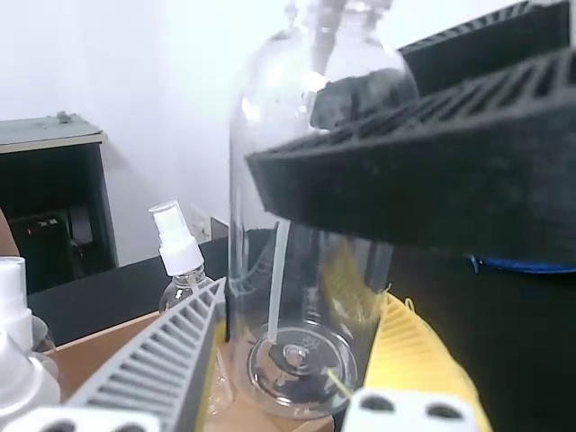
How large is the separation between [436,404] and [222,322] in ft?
0.201

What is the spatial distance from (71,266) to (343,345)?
186.9cm

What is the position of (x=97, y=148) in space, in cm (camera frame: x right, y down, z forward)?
(-75.7, -26.4, 173.4)

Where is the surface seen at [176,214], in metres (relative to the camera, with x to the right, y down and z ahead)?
(-0.061, 0.002, 0.250)

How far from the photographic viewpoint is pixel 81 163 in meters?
1.709

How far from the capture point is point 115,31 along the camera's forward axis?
1.783 metres

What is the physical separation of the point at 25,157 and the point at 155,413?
178.4cm

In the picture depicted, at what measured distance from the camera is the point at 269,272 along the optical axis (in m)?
0.104

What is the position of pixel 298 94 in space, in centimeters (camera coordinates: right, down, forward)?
(0.5, -2.5, 8.8)

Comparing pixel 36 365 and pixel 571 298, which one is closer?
pixel 36 365

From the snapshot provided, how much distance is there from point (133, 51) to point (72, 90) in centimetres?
31.5

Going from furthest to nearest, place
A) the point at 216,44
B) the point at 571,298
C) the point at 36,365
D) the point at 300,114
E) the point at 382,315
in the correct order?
1. the point at 216,44
2. the point at 571,298
3. the point at 36,365
4. the point at 382,315
5. the point at 300,114

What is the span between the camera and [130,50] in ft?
5.948

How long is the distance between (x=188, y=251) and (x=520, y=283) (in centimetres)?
41.7

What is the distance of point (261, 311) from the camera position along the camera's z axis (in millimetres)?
111

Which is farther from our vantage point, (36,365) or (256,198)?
(36,365)

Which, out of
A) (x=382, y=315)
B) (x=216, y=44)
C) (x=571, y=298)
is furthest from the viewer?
(x=216, y=44)

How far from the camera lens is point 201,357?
0.325ft

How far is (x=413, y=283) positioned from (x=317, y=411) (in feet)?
1.340

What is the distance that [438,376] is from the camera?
0.293ft

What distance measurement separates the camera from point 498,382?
1.104ft

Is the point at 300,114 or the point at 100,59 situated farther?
the point at 100,59

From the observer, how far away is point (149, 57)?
6.034 ft
